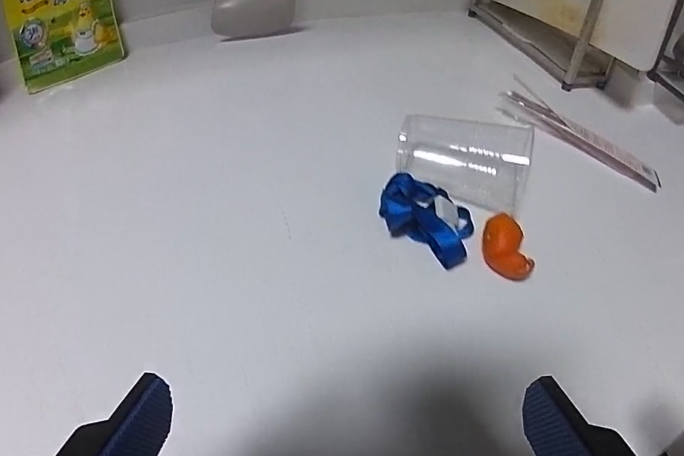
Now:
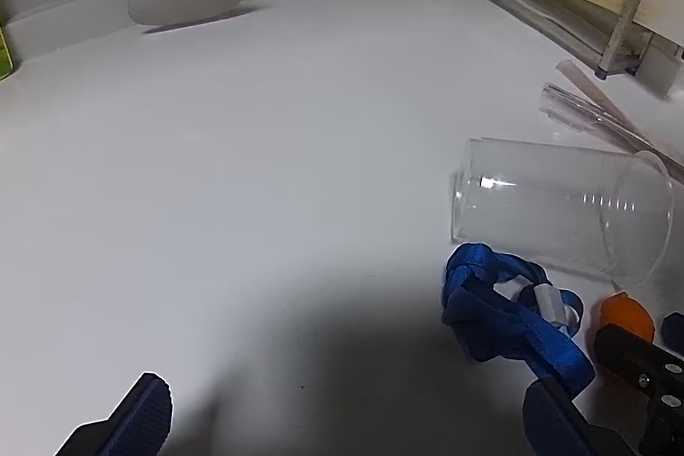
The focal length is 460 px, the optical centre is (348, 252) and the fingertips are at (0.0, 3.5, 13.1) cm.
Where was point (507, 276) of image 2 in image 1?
[424, 195]
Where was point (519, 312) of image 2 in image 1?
[423, 211]
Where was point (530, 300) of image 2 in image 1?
[430, 206]
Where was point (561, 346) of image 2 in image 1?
[446, 233]
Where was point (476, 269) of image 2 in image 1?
[402, 188]
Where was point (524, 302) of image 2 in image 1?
[427, 206]
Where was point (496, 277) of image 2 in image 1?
[415, 194]
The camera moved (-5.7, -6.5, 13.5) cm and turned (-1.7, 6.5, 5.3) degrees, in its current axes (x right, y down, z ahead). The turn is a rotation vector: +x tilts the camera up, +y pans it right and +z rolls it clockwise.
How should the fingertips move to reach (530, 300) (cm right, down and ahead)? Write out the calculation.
Match in image 1: (430, 206)
Lens distortion: small
Corrected for the turn = (430, 206) rotated by (1.7, -6.5, -5.3) degrees = (372, 188)
Shift in x = 372 − 530 = -158 px
Pixels from centre = 372 − 348 = 24 px
Depth = (focal length × move right − pixels from centre × move ahead) ÷ shift = (460 × (-5.7) − 24 × 13.5) ÷ (-158) = (-2622 − 324) ÷ (-158) = -2946 ÷ (-158) = 18.6 cm
Right of the camera ≈ 7.8 cm
Down from the camera ≈ 2.1 cm
From the fingertips = (right, down, depth) − fingertips = (7.8, 2.1, 18.6) − (0.0, 3.5, 13.1) = (7.8, -1.4, 5.5) cm
Would the fingertips close on that exact spot? no
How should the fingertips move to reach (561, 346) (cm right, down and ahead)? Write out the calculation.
Match in image 1: (446, 233)
Lens distortion: too large to triangulate
Depth ≈ 16.2 cm
Right of the camera ≈ 8.3 cm
Down from the camera ≈ 3.6 cm
From the fingertips = (right, down, depth) − fingertips = (8.3, 3.6, 16.2) − (0.0, 3.5, 13.1) = (8.3, 0.1, 3.1) cm
Would the fingertips close on that exact spot? no
